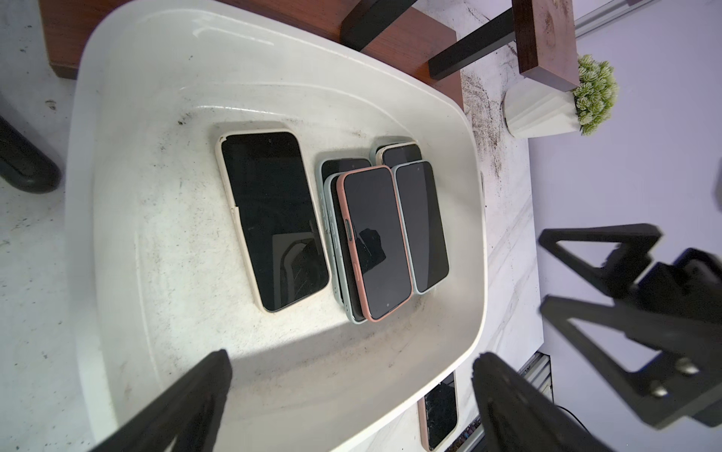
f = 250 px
What's the camera depth reading for the spot at (470, 61) (centimeters)? Roughly is fine. Return JSON. Answer: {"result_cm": 34}
How far into the scene is the spot at (61, 86), counting from the camera (centimeters)? Roughly is fine. Return JSON. Answer: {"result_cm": 16}
Judge whether the spot at (330, 390) lies more than 10 centimetres away from the camera. Return JSON. Answer: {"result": true}
What's the distance from my viewpoint to the spot at (467, 406) (centimeters)? Roughly is fine. Return JSON. Answer: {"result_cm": 43}
